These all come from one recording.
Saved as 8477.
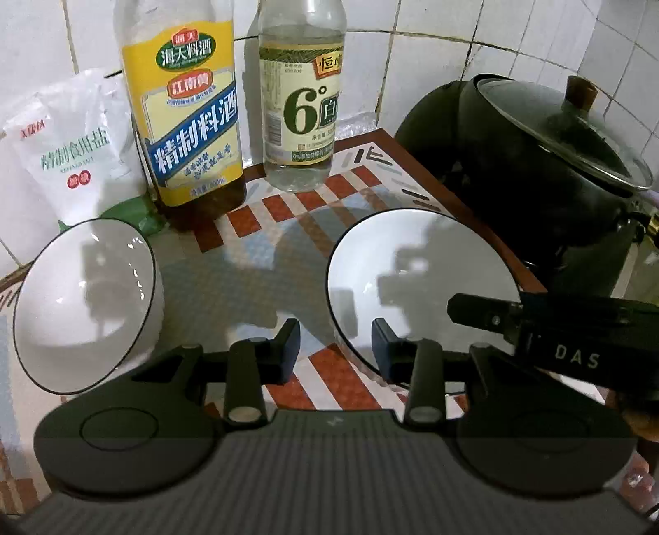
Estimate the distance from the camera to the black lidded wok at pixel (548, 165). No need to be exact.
22 cm, roughly.

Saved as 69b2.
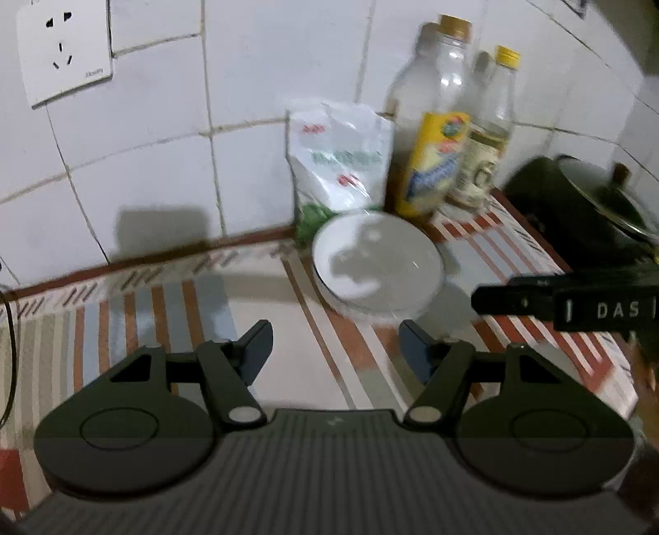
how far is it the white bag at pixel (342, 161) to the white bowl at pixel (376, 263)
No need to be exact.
My estimate is 11 cm.

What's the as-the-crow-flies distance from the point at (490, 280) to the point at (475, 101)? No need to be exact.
About 22 cm, straight-line.

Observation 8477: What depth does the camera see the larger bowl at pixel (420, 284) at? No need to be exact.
21 cm or so.

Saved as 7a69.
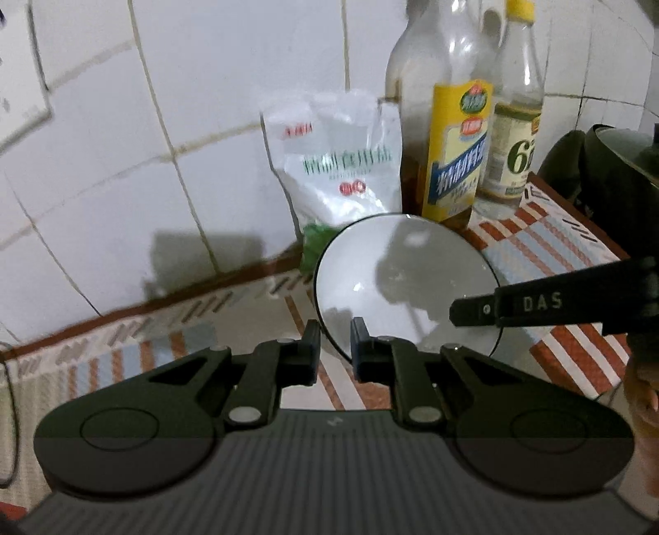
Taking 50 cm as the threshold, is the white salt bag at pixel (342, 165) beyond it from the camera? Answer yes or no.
No

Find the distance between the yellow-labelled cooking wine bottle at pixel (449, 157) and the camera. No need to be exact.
Its depth is about 23 cm.

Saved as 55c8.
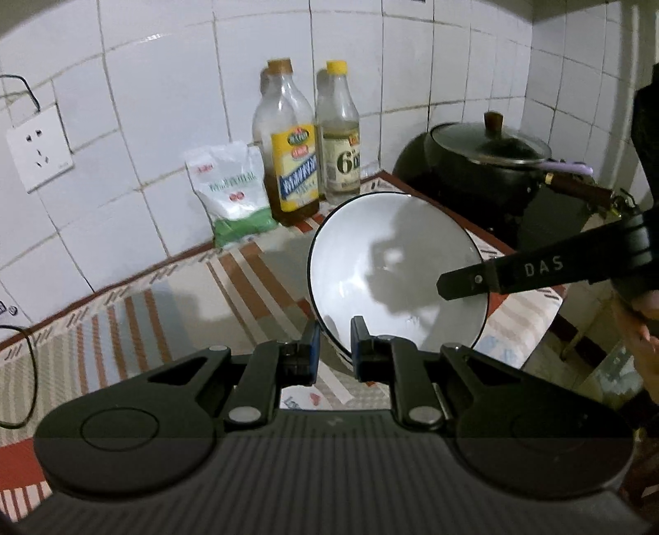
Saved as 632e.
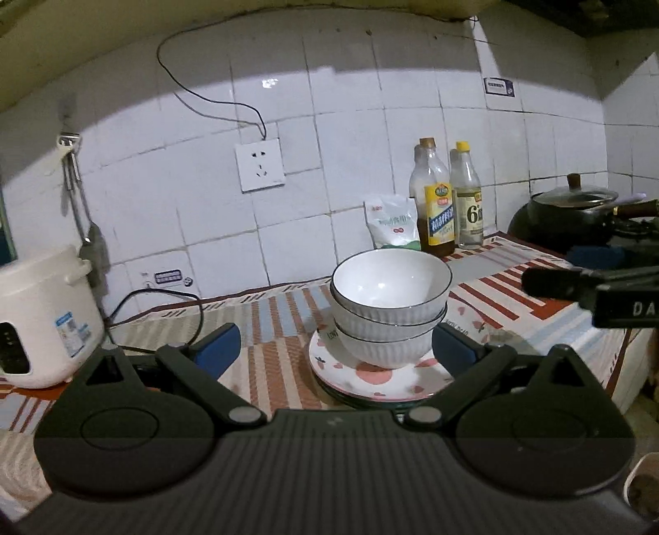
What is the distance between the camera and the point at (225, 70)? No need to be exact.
Its depth is about 50 cm.

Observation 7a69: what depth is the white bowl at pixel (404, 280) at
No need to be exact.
Approximately 23 cm.

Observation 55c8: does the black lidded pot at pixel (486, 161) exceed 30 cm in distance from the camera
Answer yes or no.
Yes

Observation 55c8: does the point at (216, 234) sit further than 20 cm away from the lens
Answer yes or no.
Yes

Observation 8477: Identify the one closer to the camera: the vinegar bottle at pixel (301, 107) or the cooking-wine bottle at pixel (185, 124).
It looks like the cooking-wine bottle is nearer.

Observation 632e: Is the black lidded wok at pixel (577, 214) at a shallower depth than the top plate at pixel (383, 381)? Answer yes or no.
No

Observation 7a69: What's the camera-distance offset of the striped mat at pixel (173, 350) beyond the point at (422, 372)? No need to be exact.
15 cm behind.

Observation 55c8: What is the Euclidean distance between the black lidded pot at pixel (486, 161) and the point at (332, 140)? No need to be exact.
Looks like 27 cm.

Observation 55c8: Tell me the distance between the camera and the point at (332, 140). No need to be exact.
I'd say 47 cm.

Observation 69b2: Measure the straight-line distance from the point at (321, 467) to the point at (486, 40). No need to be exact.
About 43 cm, straight-line.

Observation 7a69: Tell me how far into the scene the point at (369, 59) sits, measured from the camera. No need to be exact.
22 cm, roughly.

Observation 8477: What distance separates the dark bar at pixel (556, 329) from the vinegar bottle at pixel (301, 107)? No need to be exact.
It comes to 22 cm.

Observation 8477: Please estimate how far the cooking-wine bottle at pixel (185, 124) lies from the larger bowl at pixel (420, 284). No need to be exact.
Around 19 cm.

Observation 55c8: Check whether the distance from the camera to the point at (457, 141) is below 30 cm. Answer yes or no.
No

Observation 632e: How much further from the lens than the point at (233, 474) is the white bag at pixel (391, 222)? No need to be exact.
I'd say 61 cm.

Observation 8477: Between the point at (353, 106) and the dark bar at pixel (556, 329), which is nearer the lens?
The dark bar at pixel (556, 329) sits closer.

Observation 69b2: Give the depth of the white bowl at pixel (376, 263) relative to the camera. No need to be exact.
Approximately 30 cm.

